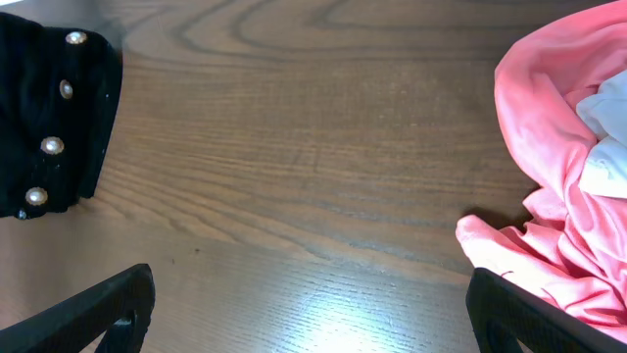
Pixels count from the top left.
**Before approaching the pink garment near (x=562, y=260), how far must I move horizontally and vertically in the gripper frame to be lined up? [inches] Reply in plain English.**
The sideways and vertical offset from the gripper's axis to the pink garment near (x=562, y=260) is 6.7 inches to the right and 2.7 inches down.

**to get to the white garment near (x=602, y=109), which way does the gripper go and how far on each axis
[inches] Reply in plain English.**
Approximately 7.3 inches to the right, 1.0 inches up and 5.1 inches forward.

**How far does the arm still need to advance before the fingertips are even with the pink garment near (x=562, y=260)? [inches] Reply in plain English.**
Approx. 3.9 inches.

